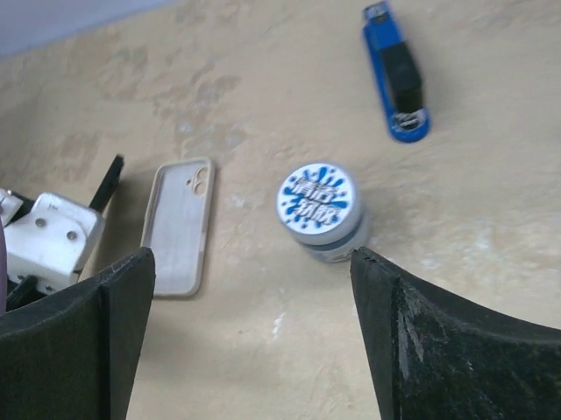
tool tip to the white plastic phone case located at (179, 207), distance please
Report lengths in meters. Digits only. -> 0.283
